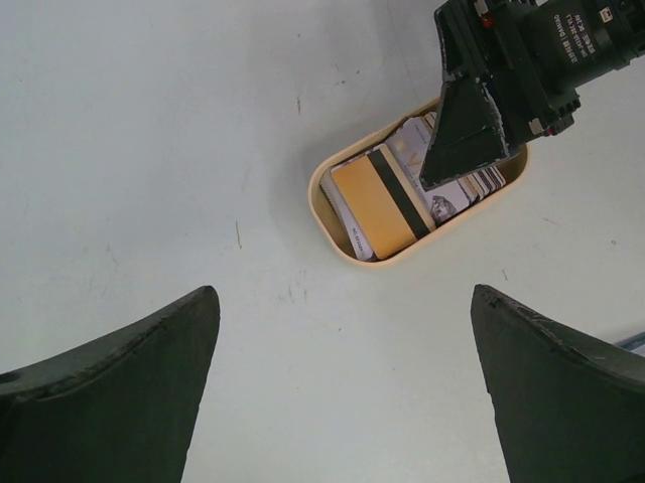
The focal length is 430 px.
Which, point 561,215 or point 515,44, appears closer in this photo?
point 515,44

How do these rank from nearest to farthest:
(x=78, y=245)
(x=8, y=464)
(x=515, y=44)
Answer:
(x=8, y=464) → (x=515, y=44) → (x=78, y=245)

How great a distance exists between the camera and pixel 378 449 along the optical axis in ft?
1.14

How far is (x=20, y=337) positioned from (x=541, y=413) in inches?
17.09

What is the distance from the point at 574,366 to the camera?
78 mm

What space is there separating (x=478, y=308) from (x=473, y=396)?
24.9 centimetres

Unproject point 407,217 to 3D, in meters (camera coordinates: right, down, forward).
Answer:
(0.071, -0.019, 0.354)

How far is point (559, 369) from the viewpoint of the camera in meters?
0.08

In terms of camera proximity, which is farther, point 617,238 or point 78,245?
point 78,245

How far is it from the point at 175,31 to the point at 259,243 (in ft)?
0.80

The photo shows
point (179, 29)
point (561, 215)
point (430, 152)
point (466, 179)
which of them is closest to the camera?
point (430, 152)

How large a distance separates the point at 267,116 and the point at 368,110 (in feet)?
0.32

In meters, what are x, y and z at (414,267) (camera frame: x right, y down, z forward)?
(0.082, 0.023, 0.379)

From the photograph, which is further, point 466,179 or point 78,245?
point 78,245

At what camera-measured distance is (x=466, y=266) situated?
37.7cm

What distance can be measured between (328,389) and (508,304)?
0.891 feet

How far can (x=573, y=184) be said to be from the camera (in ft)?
1.27

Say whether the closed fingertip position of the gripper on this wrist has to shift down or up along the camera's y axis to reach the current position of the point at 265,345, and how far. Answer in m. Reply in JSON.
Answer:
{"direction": "down", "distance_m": 0.071}

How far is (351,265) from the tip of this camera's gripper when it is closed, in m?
0.24

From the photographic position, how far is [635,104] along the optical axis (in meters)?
0.40

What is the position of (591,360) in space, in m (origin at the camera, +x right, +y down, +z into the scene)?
(0.051, 0.023, 0.079)

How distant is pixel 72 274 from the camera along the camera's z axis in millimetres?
401

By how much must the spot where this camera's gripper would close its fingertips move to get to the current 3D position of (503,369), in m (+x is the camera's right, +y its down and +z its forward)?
(0.042, 0.017, -0.033)

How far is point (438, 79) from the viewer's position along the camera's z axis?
0.42 meters

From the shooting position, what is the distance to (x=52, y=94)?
44.6 centimetres

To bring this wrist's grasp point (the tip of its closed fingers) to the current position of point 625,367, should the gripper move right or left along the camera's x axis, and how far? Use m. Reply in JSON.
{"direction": "right", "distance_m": 0.046}

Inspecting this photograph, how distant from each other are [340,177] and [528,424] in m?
0.29
